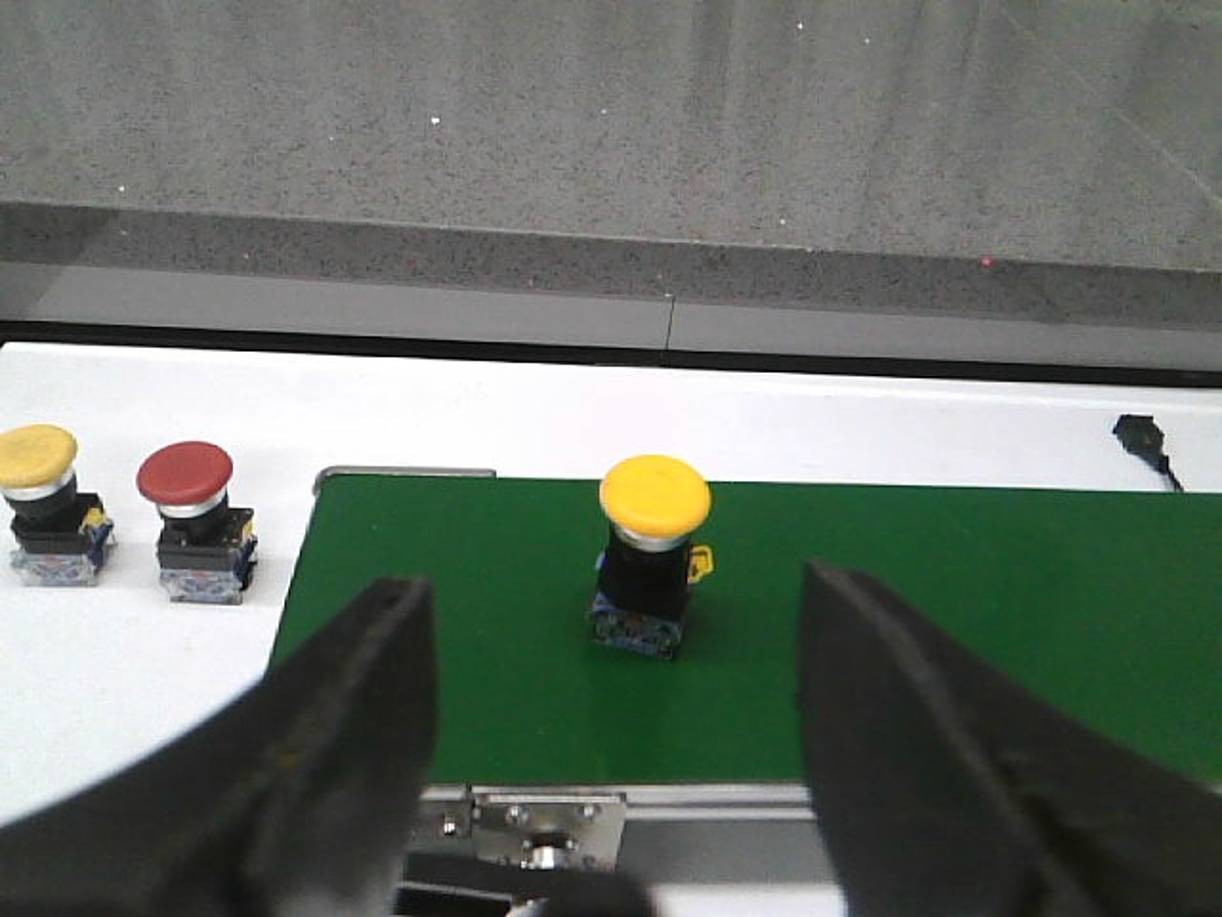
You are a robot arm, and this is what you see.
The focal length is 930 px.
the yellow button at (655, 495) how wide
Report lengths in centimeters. My estimate is 3.8 cm.
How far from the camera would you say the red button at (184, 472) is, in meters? Looks like 0.406 m.
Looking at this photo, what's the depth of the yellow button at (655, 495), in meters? Looks like 0.322 m.
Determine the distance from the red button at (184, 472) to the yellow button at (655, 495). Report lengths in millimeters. Around 217 mm.
